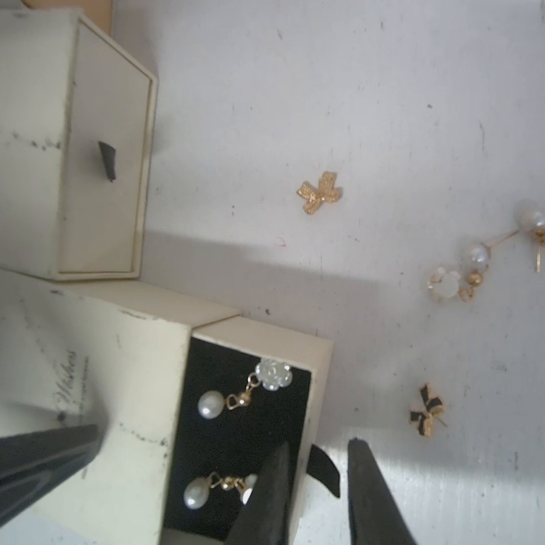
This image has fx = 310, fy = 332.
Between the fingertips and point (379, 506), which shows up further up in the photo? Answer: the fingertips
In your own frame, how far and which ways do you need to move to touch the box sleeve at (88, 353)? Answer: left: 0.071 m / up: 0.024 m / forward: 0.016 m
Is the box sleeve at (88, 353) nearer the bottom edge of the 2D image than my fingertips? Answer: no
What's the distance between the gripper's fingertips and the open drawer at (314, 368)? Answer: 0.028 m
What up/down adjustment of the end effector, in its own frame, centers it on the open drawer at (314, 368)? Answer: up: 0.027 m
